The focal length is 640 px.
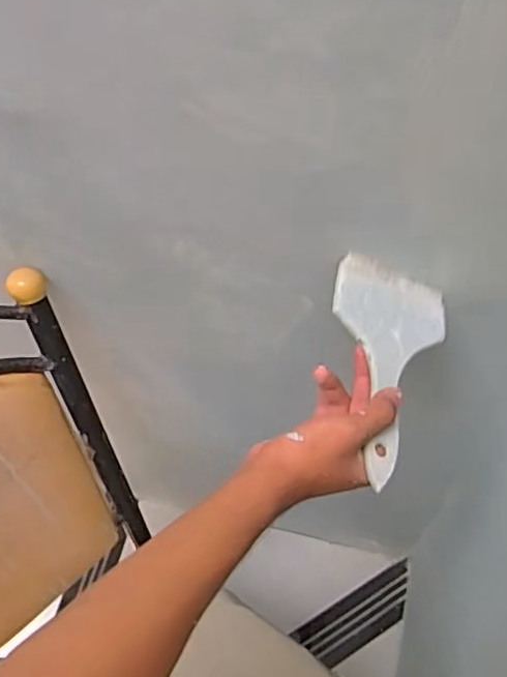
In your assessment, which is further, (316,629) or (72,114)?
(316,629)

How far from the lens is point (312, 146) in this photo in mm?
441

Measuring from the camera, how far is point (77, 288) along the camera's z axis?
713mm

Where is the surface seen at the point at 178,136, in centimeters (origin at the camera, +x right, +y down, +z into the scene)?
(-5.3, -14.4, 46.2)

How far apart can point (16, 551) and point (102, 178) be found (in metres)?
0.489

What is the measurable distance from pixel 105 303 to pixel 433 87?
456 mm

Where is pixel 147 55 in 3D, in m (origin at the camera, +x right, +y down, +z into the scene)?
(-0.068, -0.181, 0.416)

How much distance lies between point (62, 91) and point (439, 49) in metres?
0.253

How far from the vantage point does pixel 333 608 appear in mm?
1293

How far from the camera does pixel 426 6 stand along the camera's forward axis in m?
0.344

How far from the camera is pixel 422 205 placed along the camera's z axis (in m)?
0.469

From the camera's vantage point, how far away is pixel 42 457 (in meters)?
0.768

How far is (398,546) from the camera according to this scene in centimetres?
136.9

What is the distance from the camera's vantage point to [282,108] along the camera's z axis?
42.4 centimetres

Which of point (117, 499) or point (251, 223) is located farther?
point (117, 499)

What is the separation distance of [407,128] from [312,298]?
0.741ft

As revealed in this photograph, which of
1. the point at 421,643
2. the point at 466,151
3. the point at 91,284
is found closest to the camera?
the point at 466,151

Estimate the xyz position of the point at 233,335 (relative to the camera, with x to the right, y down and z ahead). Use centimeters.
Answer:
(-2.3, -0.3, 72.2)

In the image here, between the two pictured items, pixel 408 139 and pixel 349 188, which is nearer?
pixel 408 139

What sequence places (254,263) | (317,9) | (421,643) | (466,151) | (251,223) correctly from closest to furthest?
1. (317,9)
2. (466,151)
3. (251,223)
4. (254,263)
5. (421,643)

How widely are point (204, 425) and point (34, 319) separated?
0.399m

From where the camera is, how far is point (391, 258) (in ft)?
1.734

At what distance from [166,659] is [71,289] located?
18.12 inches
